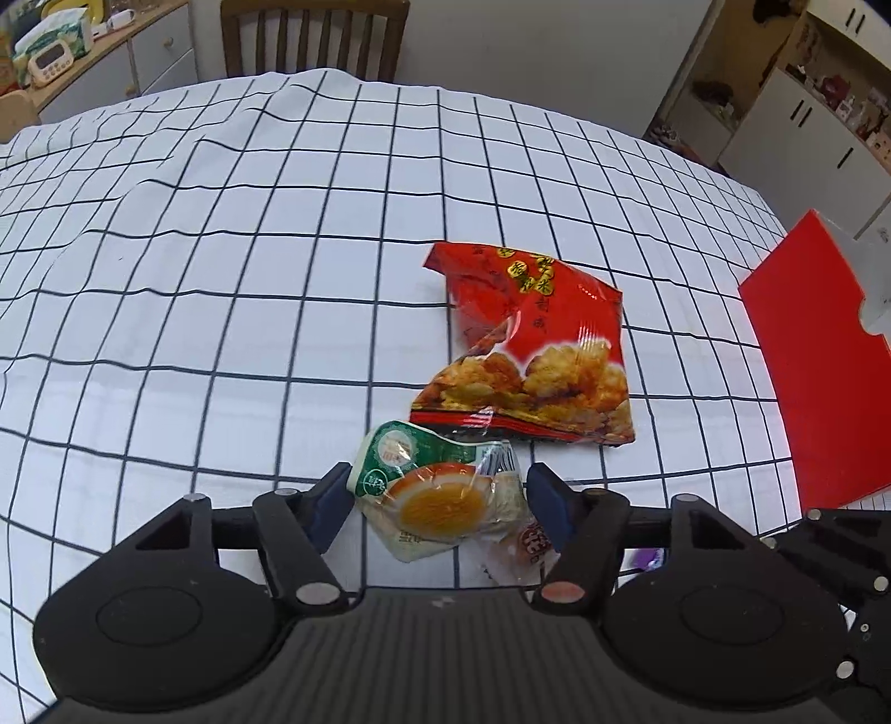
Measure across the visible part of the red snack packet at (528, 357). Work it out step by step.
Physical span ~ 7.3 cm
Edges: (521, 433), (538, 254)
Span in the image = sqrt((538 - 521)**2 + (433 - 254)**2) = 180 px
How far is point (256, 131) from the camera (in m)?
0.270
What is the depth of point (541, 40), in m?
0.782
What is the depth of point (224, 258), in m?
0.211
